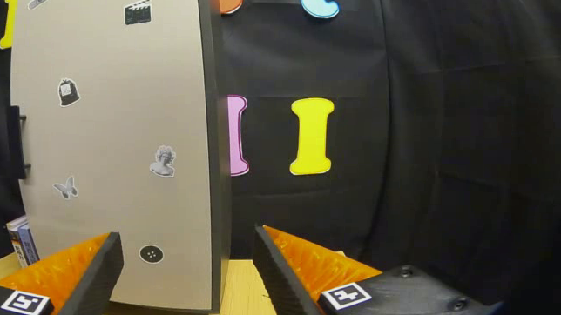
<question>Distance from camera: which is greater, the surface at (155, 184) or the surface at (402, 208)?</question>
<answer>The surface at (402, 208).</answer>
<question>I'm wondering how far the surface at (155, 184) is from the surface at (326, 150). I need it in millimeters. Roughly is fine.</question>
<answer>636 mm.</answer>
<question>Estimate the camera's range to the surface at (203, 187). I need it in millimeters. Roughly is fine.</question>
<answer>338 mm.</answer>
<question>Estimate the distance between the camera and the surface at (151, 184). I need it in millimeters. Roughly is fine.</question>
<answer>329 mm.</answer>
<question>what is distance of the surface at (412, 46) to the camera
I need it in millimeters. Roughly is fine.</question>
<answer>732 mm.</answer>
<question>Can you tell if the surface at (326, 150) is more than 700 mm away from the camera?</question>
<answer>Yes.</answer>
